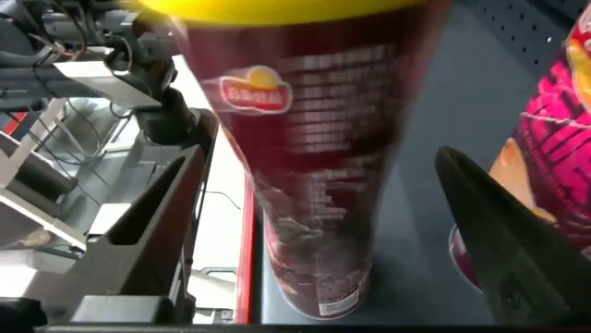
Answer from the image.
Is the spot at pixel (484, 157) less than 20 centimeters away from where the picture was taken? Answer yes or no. No
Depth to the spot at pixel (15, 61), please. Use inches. 16.3 inches
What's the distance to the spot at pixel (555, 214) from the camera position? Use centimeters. 11.9 centimeters
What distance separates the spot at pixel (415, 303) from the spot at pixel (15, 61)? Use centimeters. 56.0 centimeters
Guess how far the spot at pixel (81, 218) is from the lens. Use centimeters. 154.0 centimeters
